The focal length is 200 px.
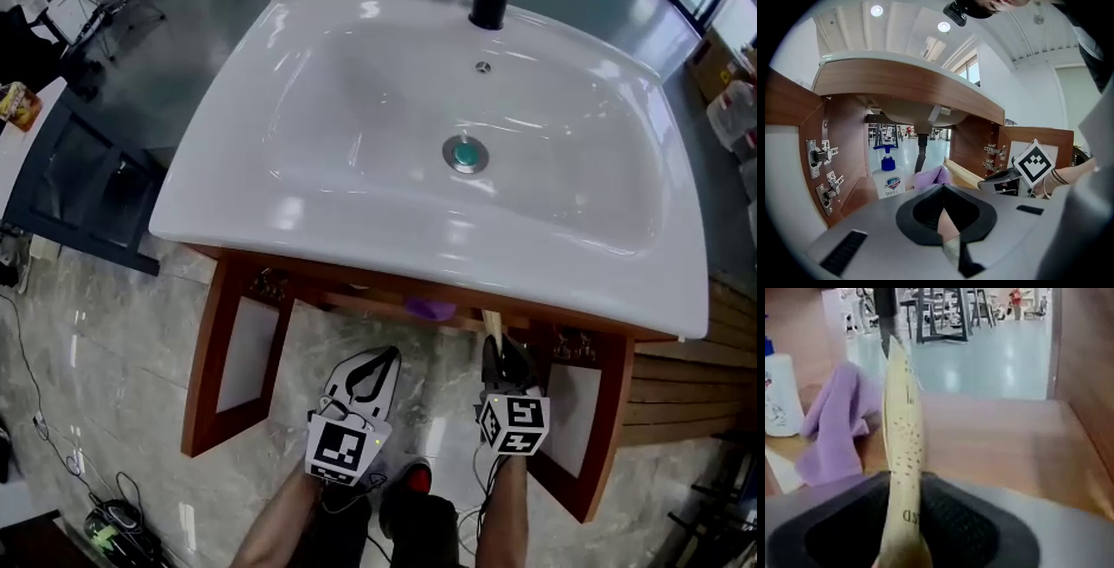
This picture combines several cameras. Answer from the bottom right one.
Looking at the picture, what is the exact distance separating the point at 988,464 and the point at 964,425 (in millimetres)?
73

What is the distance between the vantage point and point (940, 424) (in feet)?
0.891

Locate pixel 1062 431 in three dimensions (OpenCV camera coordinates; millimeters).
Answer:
(151, 9, 240)

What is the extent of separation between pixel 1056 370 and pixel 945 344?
1438 millimetres

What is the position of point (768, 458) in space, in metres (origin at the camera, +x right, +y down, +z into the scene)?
(-0.366, 0.086, 0.361)

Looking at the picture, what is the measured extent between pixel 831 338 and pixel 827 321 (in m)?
0.051

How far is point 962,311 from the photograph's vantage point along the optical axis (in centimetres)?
150.2

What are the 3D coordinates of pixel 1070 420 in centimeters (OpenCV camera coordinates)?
(17.5, -0.3, 25.7)

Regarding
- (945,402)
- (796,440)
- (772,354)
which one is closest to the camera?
(772,354)

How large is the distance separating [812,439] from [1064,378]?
15.73 inches

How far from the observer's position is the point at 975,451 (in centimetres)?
22.3

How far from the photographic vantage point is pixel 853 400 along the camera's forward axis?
185 millimetres

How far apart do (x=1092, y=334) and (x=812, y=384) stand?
1.841 feet

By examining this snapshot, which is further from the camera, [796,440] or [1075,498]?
[796,440]

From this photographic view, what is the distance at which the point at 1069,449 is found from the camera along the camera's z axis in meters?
0.211

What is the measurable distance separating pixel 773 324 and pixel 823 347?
15.7 centimetres

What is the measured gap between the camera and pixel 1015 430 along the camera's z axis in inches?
9.90

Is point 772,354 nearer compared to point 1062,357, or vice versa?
point 772,354

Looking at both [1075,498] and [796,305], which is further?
[796,305]

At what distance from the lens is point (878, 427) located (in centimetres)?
26.1

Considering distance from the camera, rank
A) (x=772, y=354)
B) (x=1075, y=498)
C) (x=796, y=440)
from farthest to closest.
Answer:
(x=796, y=440), (x=772, y=354), (x=1075, y=498)

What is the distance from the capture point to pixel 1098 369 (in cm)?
19.8

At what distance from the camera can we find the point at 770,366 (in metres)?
0.189
